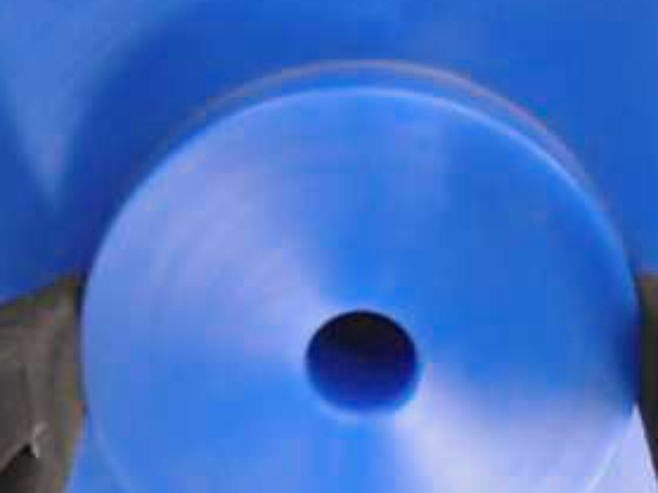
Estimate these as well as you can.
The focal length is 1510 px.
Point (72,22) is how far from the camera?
15.9 centimeters
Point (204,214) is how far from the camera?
15.5 centimeters
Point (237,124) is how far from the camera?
15.2 centimeters
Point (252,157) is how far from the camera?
15.3 centimeters
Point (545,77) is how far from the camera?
15.9 centimeters
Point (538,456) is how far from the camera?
16.2 centimeters
